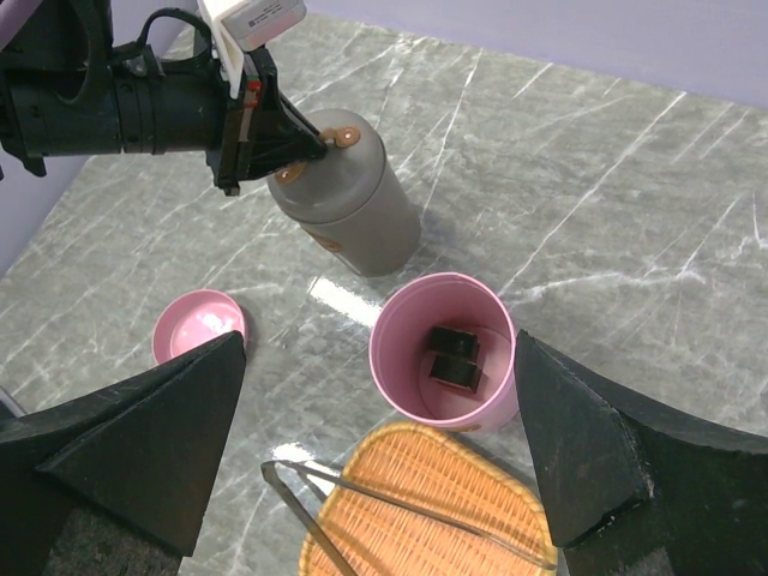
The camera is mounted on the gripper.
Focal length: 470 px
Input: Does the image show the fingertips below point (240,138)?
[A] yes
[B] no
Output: [A]
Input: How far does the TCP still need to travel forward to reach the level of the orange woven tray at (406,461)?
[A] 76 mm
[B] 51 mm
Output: [A]
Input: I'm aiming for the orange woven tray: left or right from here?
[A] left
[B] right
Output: [B]
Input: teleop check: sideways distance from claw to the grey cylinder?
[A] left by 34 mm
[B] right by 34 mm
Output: [A]
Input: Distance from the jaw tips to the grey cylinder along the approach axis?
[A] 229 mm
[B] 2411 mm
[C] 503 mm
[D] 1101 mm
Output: [A]
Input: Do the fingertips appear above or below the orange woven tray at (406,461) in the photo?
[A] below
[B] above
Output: [B]
